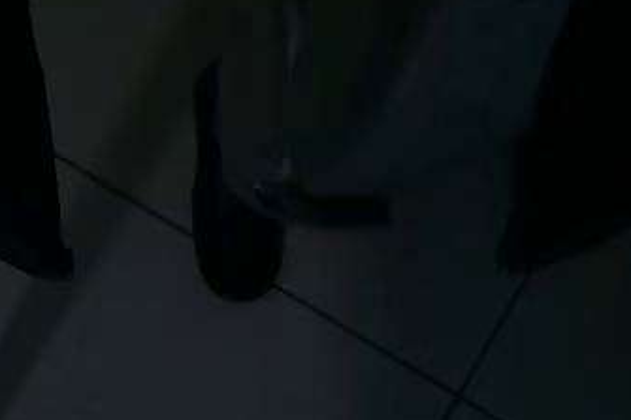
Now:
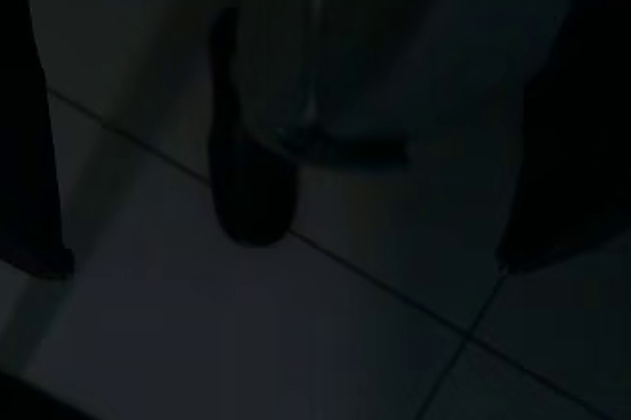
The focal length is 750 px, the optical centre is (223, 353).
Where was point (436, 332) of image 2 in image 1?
[425, 392]
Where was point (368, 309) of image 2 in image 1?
[355, 368]
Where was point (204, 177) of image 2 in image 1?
[187, 231]
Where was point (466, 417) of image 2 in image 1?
out of view
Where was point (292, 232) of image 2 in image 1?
[277, 287]
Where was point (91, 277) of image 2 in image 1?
[69, 331]
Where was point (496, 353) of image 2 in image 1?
[488, 414]
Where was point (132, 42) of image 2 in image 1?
[117, 95]
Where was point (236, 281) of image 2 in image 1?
[219, 337]
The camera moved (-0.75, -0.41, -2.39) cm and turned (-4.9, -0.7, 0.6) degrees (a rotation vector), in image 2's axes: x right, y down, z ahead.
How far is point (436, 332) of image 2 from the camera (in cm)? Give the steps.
Match in image 1: (425, 392)
Lens distortion: small
With the camera's turn undone = (425, 392) rotated by (4.9, 0.7, -0.6) degrees = (435, 326)
Shift in y = 326 - 332 = -6 px, too small to triangulate
Depth by eye ≈ 65.3 cm
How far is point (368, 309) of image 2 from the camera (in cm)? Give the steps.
Match in image 1: (355, 368)
Lens distortion: small
With the camera's turn undone = (355, 368) rotated by (4.9, 0.7, -0.6) degrees = (365, 302)
Shift in y = 302 - 309 = -7 px, too small to triangulate
Depth by eye ≈ 64.7 cm
